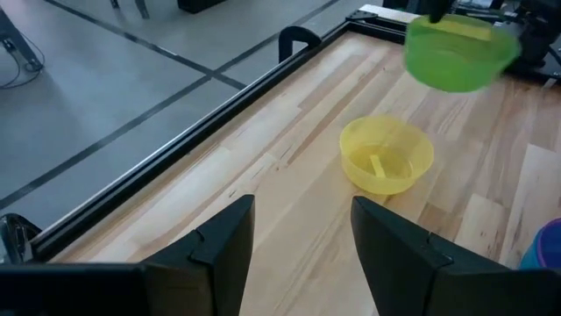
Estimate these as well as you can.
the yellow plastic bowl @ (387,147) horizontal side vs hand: right
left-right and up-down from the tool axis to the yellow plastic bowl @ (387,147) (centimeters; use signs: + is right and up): (14.2, -6.9)
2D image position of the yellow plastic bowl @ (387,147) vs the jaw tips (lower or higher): higher
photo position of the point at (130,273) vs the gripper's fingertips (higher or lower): lower
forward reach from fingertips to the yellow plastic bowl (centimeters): 30.1
